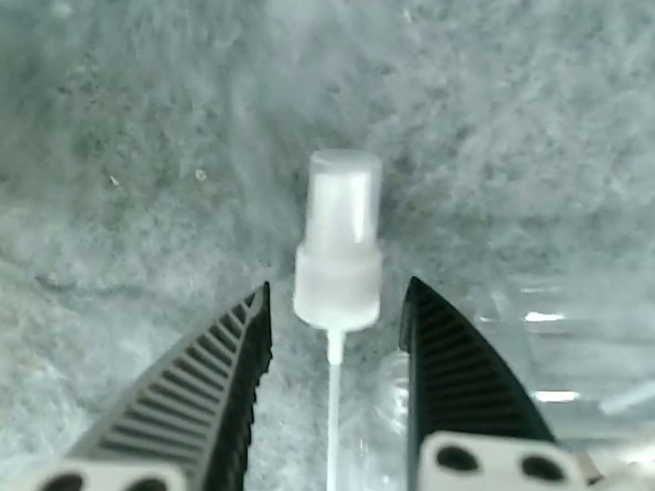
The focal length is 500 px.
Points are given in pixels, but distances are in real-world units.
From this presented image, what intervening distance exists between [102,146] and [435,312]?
98 mm

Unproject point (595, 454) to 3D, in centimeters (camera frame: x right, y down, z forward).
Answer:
(9.0, 7.0, 16.7)

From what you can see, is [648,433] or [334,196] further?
[648,433]

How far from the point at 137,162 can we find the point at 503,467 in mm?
115

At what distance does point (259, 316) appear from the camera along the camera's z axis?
12.3cm

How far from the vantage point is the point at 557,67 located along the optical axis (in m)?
0.12

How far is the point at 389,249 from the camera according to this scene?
0.14m

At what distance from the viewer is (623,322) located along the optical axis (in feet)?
0.48

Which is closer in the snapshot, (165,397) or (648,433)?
(165,397)

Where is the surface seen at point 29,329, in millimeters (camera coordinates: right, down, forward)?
(-97, 27, 162)

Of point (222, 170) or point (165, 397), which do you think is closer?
point (165, 397)

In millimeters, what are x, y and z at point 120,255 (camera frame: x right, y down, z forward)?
(-63, 3, 150)

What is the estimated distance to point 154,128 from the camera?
0.13 metres

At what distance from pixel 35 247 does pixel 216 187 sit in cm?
6.0

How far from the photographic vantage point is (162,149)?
0.442 feet

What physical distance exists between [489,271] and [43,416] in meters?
0.16

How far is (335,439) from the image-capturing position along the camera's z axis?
0.580 ft

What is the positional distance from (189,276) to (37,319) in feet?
0.18

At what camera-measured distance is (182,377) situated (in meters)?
0.10

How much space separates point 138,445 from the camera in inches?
3.22
